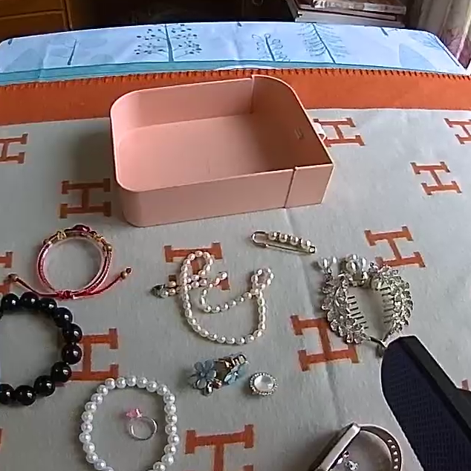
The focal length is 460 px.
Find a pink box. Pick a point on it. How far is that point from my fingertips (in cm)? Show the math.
Where the fingertips would meet: at (183, 330), depth ≈ 13.1 cm
Pink box: at (214, 148), depth ≈ 43.7 cm
Forward = object depth − fingertip depth = 43.7 − 13.1 = 30.6 cm
Right of the fingertips ≈ 2.9 cm
Down from the fingertips ≈ -9.5 cm
Straight-line distance = √(forward² + right² + down²) = √(30.6² + 2.9² + (-9.5)²) = 32.2 cm
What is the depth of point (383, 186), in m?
0.409
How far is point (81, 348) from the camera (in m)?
0.316
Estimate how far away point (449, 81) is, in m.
0.527
